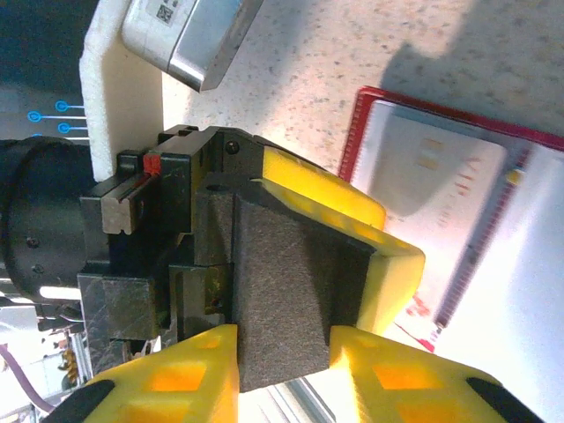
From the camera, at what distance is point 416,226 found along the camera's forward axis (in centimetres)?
14.9

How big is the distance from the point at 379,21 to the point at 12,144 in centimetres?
16.0

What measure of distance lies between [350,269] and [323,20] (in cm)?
15.9

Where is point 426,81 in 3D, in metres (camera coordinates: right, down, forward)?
(0.062, -0.057, 0.147)

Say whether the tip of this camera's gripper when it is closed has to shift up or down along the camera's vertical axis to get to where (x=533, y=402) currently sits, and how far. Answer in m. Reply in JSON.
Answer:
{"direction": "down", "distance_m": 0.032}

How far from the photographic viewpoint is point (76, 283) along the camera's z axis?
10.9cm

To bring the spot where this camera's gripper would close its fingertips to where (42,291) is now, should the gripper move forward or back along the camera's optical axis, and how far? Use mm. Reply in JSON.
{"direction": "forward", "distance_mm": 18}

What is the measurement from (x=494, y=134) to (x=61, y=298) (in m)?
0.164

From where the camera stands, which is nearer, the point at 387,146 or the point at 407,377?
the point at 407,377

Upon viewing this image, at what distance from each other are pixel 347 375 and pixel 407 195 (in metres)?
0.099

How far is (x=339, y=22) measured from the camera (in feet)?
0.594

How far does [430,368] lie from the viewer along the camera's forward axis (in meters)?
0.067

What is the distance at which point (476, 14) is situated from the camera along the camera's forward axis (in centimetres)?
12.8

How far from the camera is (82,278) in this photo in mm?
81

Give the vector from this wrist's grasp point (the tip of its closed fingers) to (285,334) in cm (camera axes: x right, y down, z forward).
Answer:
(-0.1, -0.2, 0.0)

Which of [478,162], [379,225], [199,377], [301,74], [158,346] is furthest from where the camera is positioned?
[301,74]

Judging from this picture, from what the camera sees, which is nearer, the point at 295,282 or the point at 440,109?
the point at 295,282

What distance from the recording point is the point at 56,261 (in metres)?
0.105

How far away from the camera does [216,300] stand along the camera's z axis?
0.309ft

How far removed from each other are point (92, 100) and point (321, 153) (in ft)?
0.454

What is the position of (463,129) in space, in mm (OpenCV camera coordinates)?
(70, -33, 133)

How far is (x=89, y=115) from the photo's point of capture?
89 millimetres

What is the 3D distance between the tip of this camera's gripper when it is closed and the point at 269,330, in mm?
6

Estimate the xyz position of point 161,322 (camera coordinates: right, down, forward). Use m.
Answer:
(-0.032, 0.029, 0.091)

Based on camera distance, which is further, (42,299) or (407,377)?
(42,299)

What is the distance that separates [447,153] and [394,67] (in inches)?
2.05

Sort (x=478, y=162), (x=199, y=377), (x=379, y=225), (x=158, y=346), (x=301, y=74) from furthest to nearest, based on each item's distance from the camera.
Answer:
1. (x=301, y=74)
2. (x=379, y=225)
3. (x=478, y=162)
4. (x=158, y=346)
5. (x=199, y=377)
